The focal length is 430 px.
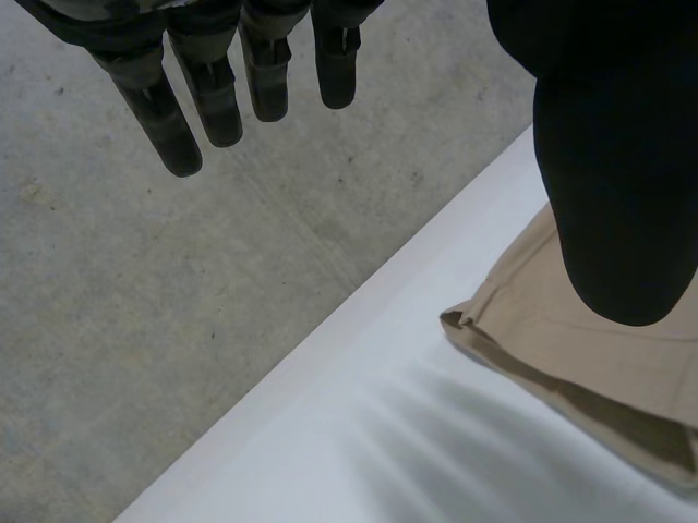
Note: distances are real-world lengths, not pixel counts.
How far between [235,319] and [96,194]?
0.854ft

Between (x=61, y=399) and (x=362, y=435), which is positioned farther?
(x=61, y=399)

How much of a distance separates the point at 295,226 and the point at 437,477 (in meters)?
0.490

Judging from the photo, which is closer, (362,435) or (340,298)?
(362,435)

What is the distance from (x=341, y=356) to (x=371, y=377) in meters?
0.101

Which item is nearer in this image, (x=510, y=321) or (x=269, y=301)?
(x=510, y=321)

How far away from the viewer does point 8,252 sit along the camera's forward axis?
559 mm

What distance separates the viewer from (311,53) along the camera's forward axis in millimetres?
683

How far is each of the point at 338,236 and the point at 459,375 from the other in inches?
16.63

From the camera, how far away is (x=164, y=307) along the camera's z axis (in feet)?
2.023

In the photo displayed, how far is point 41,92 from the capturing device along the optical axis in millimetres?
571

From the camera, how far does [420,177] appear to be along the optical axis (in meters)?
0.742

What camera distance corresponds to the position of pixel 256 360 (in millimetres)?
657

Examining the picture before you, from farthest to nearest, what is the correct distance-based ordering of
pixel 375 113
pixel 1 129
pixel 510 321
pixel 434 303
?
pixel 375 113 → pixel 1 129 → pixel 434 303 → pixel 510 321

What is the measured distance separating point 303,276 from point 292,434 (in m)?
0.306

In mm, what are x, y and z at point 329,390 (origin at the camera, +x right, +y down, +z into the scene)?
(-20, 127, 434)

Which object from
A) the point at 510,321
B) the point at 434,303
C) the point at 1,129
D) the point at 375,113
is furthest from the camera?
the point at 375,113

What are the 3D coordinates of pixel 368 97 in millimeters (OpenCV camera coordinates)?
(30, -281, 714)

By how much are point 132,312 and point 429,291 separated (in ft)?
1.374

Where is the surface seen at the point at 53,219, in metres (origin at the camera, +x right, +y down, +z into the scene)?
(-0.401, -0.062, 0.574)

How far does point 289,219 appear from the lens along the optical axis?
673mm

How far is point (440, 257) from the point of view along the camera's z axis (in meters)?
0.535

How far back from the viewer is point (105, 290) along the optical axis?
59.3 centimetres
